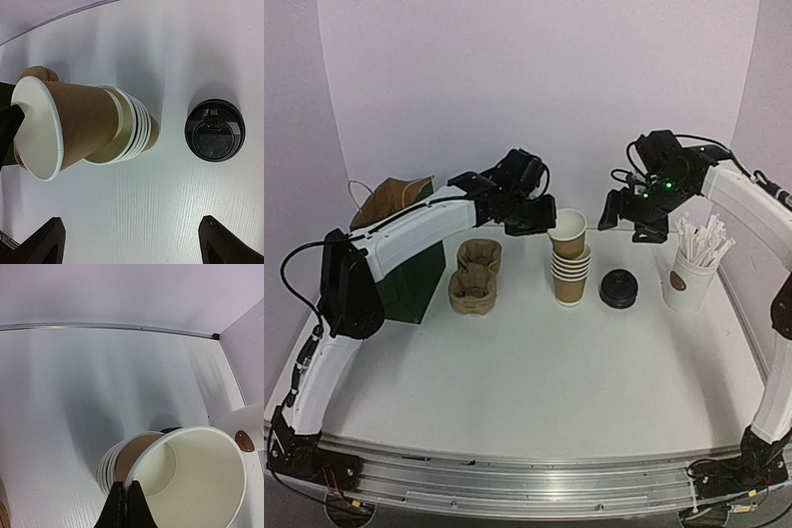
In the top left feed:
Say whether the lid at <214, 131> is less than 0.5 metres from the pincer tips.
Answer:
yes
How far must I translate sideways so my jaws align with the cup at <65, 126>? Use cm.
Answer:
left: 4.4
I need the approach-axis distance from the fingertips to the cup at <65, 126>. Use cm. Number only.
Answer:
5.1
